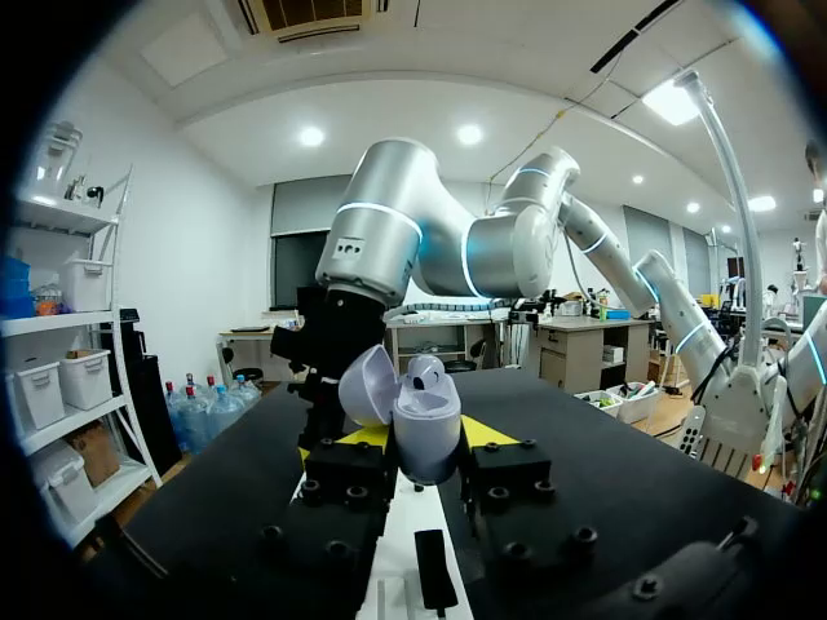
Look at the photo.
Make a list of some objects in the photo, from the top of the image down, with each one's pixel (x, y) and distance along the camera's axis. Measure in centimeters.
1. grey desk cabinet: [565, 353], 170.8 cm
2. clear plastic water bottle: [247, 395], 145.4 cm
3. clear plastic water bottle: [226, 408], 123.6 cm
4. white storage bin: [633, 410], 127.8 cm

